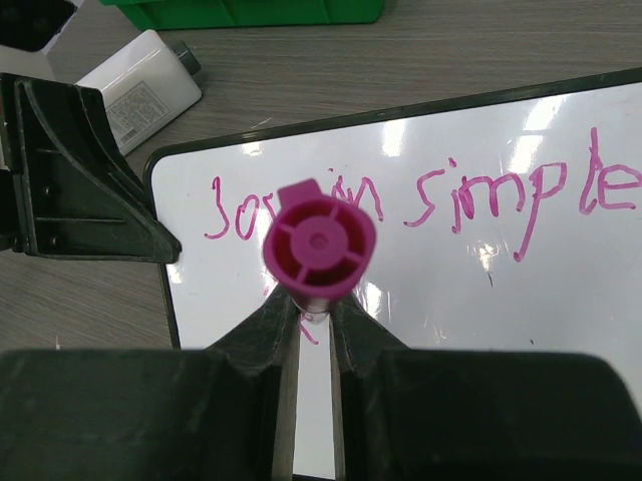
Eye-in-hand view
1. What's the distance from my viewpoint to point <378, 149>? Use a full sentence.
From the viewpoint of this photo, point <378, 149> is 188 mm away.
2. which one closer to camera, point <188, 77> or point <91, 34>? Use a full sentence.
Of point <188, 77> and point <91, 34>, the camera is closer to point <188, 77>.
3. Is point <191, 111> located more distant from the camera compared to point <605, 173>? (Y/N)
Y.
4. Checking: how far is point <188, 77> from point <458, 90>? Use a full sentence.
The distance of point <188, 77> from point <458, 90> is about 276 mm.
